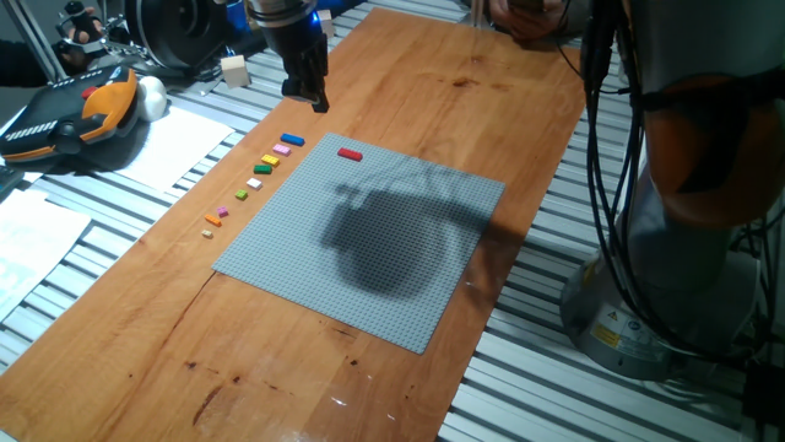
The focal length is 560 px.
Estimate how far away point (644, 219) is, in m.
0.679
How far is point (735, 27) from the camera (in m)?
0.446
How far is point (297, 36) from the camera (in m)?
0.706
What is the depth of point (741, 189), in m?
0.485
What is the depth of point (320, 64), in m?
0.791
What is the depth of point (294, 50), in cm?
72.1
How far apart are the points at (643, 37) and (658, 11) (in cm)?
2.7
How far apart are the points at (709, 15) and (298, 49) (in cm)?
46.4
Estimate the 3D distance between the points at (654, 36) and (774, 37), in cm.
8.7
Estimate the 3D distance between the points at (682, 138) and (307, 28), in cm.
45.1
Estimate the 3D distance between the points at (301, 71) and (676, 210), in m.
0.485
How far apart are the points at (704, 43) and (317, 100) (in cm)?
51.1
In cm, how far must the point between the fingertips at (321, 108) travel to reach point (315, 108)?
2.5
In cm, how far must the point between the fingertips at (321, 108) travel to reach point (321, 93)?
2.7
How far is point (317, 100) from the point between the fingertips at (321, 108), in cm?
3.6
